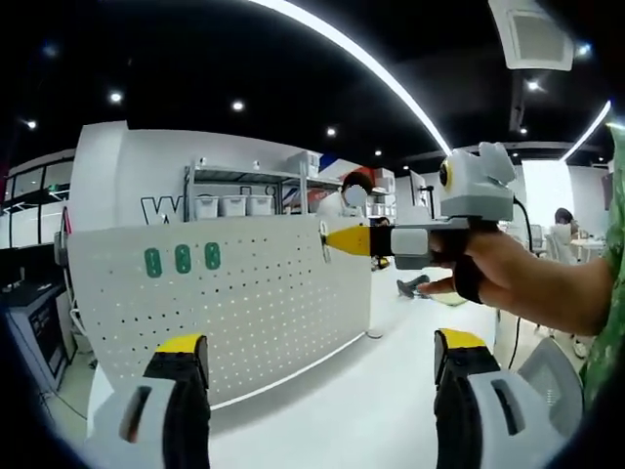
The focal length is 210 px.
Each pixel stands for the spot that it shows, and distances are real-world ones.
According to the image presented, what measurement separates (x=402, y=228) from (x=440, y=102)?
142.65 inches

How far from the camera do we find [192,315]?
279mm

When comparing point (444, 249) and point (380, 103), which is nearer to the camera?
point (444, 249)

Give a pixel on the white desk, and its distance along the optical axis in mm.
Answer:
(371,410), 286 mm

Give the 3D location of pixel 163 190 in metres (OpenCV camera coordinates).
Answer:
(-1.937, -0.622, 2.014)

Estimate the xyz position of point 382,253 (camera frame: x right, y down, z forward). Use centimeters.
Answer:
(5.4, 1.2, 16.8)

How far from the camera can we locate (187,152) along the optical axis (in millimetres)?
2194

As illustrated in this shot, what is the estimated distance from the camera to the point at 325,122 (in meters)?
3.221

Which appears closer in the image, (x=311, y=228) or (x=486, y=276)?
(x=486, y=276)

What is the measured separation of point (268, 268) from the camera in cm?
38.0

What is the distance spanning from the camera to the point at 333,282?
1.650 ft

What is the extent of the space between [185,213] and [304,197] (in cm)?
159.8

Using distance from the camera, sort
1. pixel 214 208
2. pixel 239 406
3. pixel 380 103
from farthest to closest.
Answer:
pixel 380 103, pixel 214 208, pixel 239 406

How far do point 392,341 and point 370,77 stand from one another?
2886 mm

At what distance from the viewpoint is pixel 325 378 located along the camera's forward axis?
1.334 feet

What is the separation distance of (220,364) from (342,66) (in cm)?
282.2

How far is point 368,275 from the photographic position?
1.997ft

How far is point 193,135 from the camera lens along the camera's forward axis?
7.310ft
